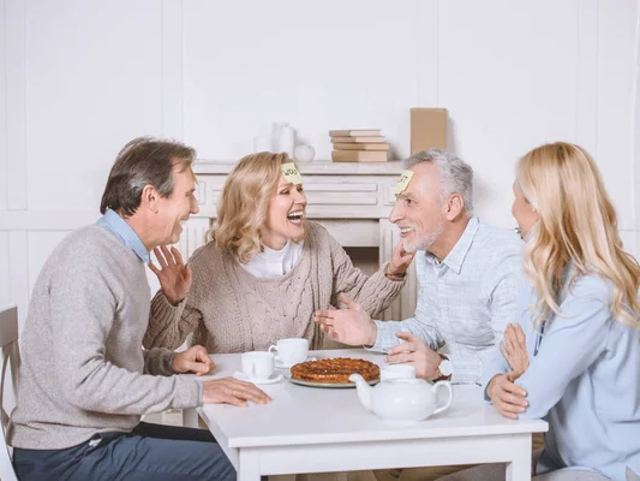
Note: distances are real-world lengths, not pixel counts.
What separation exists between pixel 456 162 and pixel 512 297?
53 centimetres

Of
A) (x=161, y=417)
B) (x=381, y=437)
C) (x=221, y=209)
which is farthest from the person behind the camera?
(x=161, y=417)

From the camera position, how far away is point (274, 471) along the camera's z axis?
1.75m

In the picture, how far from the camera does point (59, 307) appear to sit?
200 cm

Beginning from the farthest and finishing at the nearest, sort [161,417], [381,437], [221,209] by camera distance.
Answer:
[161,417]
[221,209]
[381,437]

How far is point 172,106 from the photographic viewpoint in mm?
4143

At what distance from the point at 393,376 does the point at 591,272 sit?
0.50 meters

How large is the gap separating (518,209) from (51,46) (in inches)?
108

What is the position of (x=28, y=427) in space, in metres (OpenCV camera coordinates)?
(-0.69, 0.44, 2.10)

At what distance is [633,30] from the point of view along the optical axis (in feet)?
13.9

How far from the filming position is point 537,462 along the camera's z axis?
7.17 feet

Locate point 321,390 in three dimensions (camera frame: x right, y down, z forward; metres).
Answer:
(0.00, 0.36, 2.15)

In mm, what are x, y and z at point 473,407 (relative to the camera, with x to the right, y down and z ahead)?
(349, 377, 1999)

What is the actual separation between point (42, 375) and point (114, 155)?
7.14ft

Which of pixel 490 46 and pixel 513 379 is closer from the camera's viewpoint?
pixel 513 379

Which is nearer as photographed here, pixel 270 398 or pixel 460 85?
pixel 270 398

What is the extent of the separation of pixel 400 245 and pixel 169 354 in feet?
2.91

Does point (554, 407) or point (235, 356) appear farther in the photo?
point (235, 356)

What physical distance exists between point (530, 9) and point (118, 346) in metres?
2.91

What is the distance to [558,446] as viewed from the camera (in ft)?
6.68

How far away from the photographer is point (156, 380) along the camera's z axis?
2.02m

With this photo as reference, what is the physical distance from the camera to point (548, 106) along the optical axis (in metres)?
4.26

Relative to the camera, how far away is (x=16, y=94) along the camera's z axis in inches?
161
